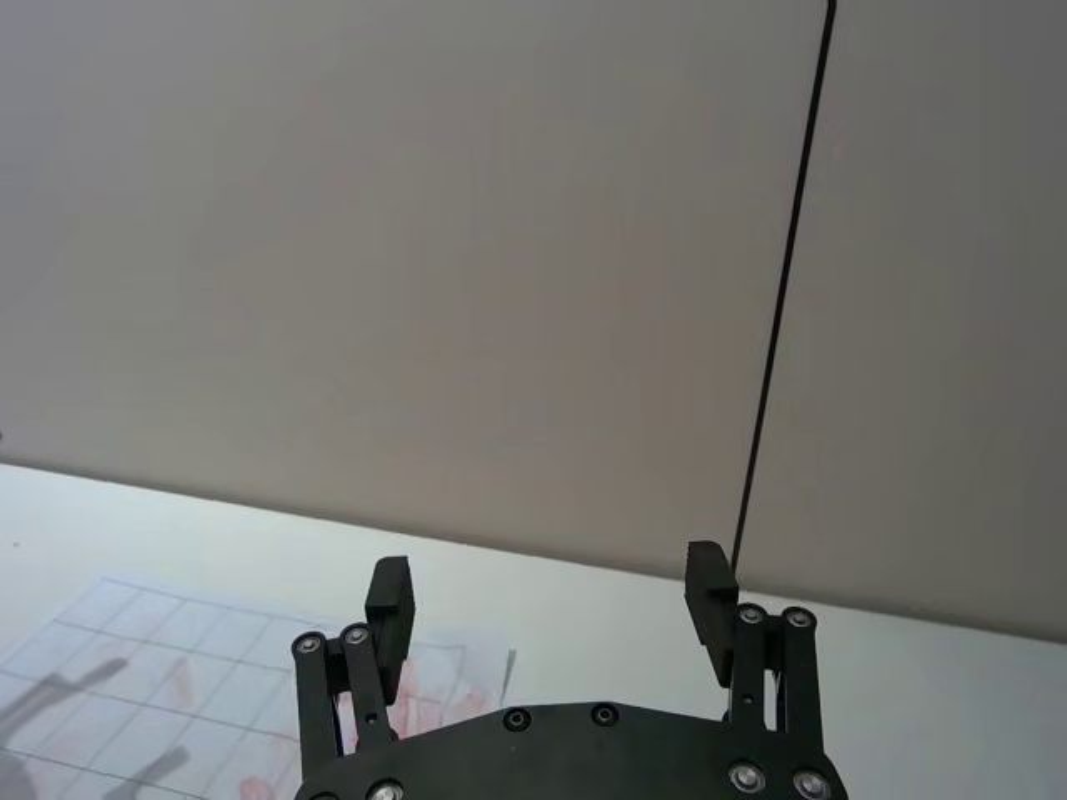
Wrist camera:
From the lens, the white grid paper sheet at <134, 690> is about 36.8 centimetres away.
